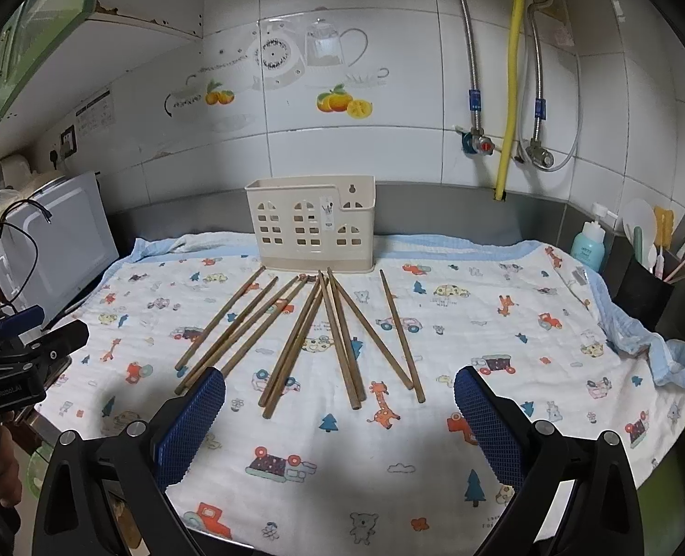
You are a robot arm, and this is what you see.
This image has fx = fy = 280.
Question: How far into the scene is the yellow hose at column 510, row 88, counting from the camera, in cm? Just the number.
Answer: 35.3

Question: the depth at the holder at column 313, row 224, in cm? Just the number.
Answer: 41.2

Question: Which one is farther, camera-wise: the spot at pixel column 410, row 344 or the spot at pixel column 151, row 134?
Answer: spot at pixel column 151, row 134

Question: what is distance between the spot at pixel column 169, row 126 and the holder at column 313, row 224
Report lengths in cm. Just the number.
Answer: 41.9

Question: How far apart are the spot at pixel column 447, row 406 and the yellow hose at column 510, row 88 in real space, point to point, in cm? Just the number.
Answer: 51.8

